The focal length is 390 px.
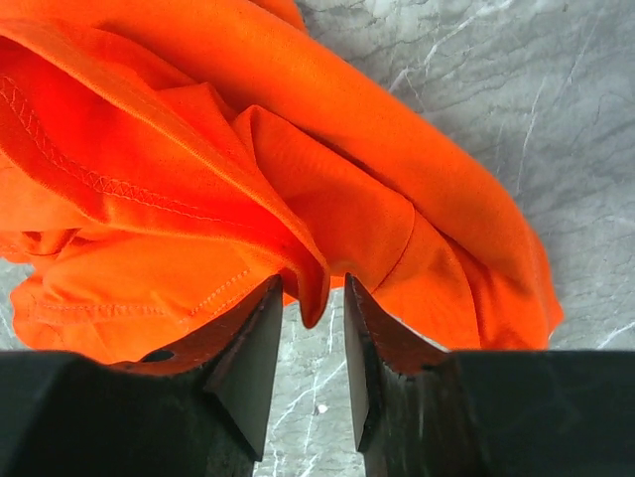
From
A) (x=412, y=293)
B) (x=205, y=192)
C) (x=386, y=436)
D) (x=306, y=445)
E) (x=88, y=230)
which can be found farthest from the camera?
(x=306, y=445)

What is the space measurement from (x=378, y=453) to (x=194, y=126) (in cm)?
11.6

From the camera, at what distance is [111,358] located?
0.25m

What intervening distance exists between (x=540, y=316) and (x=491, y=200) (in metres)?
0.05

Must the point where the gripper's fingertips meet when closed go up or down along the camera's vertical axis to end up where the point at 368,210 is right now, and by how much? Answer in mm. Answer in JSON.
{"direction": "up", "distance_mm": 29}

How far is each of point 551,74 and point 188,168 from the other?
0.487 feet

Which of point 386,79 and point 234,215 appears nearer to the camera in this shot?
point 234,215

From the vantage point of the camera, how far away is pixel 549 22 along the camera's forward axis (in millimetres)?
150

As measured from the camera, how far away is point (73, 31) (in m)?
0.13

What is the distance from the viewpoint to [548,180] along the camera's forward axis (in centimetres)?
17.4

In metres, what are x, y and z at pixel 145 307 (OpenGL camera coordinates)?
(-0.096, -0.038, -0.207)

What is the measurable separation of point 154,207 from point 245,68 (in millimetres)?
60

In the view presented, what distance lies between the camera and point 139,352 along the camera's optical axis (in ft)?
0.78

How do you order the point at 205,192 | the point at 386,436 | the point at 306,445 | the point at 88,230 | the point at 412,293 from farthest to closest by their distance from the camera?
the point at 306,445 > the point at 88,230 > the point at 412,293 > the point at 205,192 > the point at 386,436

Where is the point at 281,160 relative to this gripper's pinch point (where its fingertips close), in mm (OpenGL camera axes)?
(-12, 48, -3)

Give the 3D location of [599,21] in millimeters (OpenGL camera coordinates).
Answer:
(105, 82, -147)

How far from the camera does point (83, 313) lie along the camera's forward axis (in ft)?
0.66

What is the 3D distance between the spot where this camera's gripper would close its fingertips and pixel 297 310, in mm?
83

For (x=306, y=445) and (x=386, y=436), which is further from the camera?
(x=306, y=445)

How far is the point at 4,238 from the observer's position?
0.666ft

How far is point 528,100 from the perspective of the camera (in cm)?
16.2

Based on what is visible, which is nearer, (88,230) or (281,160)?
(281,160)

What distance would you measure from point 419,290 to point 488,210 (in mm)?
42

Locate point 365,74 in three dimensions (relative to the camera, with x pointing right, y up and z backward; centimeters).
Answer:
(1.7, 7.0, -16.9)

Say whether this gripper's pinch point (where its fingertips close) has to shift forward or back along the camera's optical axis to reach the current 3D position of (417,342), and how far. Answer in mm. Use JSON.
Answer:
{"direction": "back", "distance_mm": 64}

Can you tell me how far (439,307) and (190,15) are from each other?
0.472ft

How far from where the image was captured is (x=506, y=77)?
16.0cm
